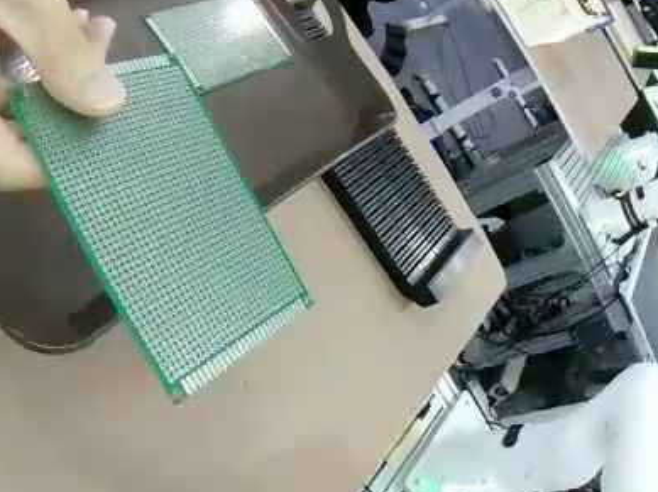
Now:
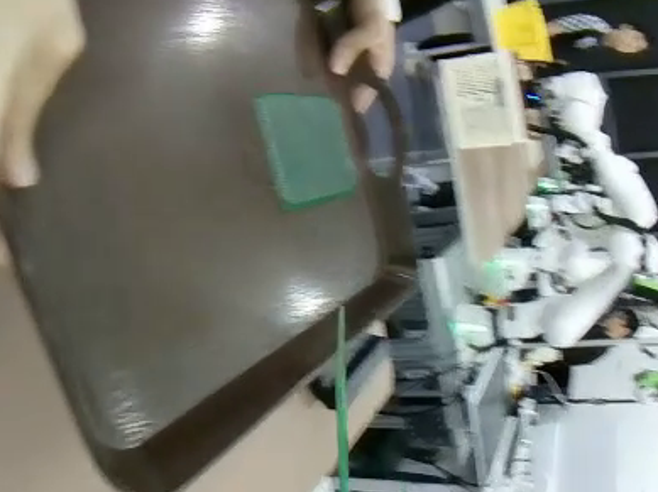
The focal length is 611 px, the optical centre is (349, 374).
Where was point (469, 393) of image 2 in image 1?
[624, 288]
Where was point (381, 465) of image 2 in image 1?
[567, 394]
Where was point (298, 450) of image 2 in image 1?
[401, 351]
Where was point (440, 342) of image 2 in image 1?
[578, 243]
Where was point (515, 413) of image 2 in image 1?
out of view
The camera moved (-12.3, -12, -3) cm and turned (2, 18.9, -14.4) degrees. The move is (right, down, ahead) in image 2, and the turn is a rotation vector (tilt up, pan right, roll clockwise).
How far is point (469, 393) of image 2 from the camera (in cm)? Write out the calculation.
In image 1: (624, 288)
Lens distortion: too large to triangulate
Depth ≈ 199.9 cm
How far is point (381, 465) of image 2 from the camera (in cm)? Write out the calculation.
In image 1: (567, 394)
Lens distortion: too large to triangulate
Depth ≈ 262.1 cm
